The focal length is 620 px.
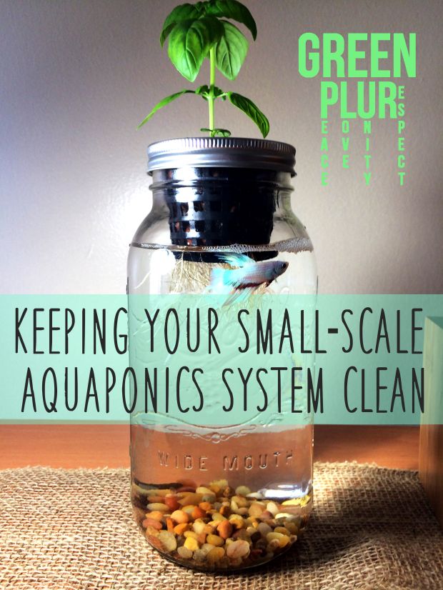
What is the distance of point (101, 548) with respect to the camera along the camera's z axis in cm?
60

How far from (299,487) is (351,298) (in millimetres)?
396

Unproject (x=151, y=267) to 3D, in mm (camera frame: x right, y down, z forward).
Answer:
(-68, -27, 604)

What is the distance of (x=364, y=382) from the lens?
0.97m

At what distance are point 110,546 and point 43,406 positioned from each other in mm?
438

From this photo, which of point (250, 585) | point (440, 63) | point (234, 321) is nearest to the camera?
point (250, 585)

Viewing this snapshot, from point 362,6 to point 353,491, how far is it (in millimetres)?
653

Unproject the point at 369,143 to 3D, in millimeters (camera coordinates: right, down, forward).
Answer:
(215, -220, 907)

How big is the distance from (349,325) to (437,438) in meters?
0.31

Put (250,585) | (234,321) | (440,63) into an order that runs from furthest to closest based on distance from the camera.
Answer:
(440,63), (234,321), (250,585)

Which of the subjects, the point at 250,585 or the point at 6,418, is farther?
the point at 6,418

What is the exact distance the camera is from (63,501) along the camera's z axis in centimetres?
69

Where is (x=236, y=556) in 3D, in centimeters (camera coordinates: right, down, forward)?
(1, 22, 54)

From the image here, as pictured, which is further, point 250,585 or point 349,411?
point 349,411

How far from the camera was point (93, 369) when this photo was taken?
3.22 feet

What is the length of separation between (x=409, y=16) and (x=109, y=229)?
53 cm

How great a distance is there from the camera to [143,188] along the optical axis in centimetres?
93

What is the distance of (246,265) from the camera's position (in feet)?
1.82

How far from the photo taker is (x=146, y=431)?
2.10 ft

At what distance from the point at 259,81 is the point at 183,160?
0.42 m

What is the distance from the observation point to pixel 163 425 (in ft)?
2.15

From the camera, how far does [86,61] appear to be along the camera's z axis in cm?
90
